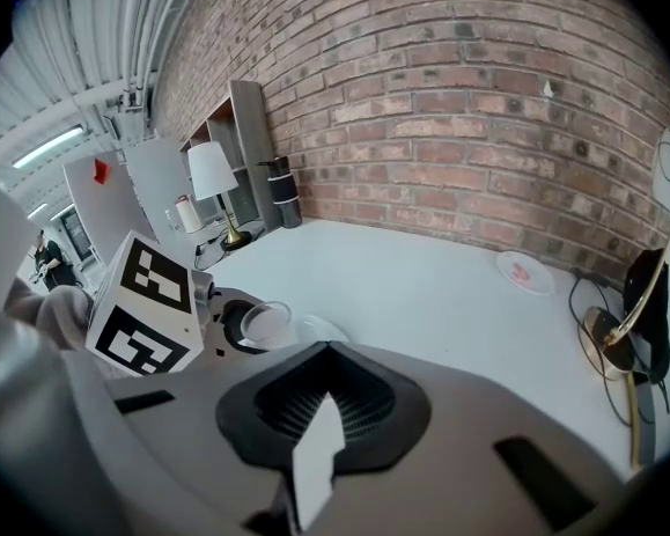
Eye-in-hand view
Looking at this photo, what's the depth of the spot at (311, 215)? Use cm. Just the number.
68.5
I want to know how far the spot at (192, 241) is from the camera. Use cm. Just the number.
74.3
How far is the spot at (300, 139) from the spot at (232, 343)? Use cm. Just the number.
63.0
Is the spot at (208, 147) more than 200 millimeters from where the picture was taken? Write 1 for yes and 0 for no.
1
